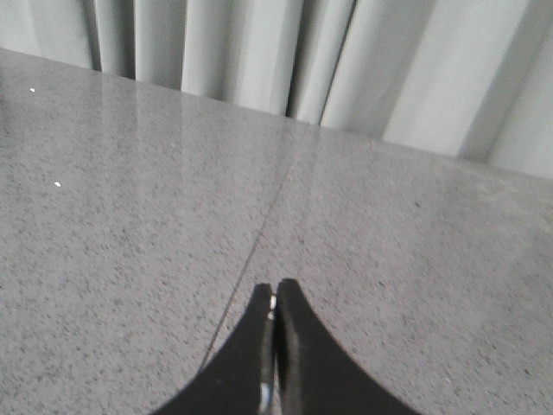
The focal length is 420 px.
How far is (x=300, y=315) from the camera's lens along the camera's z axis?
9.2 cm

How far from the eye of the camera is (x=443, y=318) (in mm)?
368

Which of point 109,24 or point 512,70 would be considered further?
point 109,24

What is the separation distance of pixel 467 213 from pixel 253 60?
399 millimetres

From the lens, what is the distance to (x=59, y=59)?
756mm

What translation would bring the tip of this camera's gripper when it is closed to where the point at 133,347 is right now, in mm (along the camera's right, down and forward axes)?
(-99, 71, 176)

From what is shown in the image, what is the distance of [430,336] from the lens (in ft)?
1.139

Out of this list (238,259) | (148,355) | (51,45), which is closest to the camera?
(148,355)

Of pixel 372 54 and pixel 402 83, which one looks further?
pixel 402 83

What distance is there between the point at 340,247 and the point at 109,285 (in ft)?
0.720

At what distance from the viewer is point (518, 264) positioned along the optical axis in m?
0.458

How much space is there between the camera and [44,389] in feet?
0.848

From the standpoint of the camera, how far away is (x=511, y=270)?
447 mm

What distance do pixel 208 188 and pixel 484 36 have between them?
45.2 cm

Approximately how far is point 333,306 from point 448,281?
0.431 feet

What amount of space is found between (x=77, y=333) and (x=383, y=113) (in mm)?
585

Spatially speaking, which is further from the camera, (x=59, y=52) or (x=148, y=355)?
(x=59, y=52)

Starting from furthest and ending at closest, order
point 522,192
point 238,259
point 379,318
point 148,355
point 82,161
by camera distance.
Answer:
point 522,192 > point 82,161 > point 238,259 > point 379,318 > point 148,355

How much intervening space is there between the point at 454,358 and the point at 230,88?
563mm

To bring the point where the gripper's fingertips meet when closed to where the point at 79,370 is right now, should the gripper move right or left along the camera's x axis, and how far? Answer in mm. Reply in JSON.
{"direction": "left", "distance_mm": 126}

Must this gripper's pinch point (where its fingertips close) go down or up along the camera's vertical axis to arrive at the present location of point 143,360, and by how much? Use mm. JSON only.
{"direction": "down", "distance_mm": 77}

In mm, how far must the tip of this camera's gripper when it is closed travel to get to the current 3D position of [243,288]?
247

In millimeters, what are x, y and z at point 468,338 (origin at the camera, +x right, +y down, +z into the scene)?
(160, 116, 353)

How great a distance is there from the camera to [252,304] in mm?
98

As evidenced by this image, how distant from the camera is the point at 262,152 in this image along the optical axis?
589 mm

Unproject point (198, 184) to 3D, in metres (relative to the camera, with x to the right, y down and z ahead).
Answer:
(-0.087, -0.015, 0.487)

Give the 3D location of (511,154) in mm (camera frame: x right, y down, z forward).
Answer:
(394, -71, 710)
